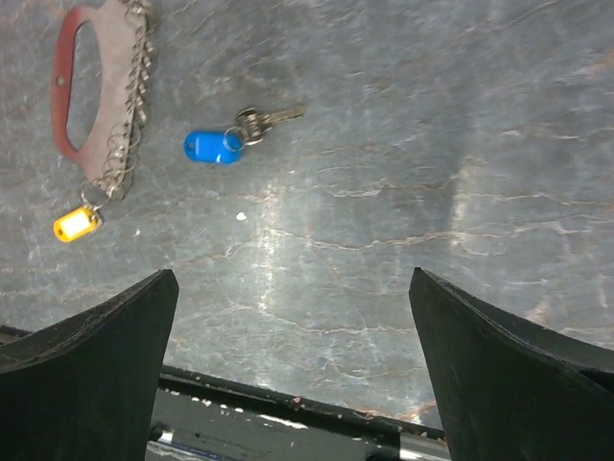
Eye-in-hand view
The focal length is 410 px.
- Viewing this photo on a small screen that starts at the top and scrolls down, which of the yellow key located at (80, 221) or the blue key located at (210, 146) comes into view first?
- The blue key
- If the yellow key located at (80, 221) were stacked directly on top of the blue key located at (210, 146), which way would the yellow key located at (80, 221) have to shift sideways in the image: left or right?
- Right
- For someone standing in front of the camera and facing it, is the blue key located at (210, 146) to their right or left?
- Right
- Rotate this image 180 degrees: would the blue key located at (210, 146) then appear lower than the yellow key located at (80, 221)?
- Yes
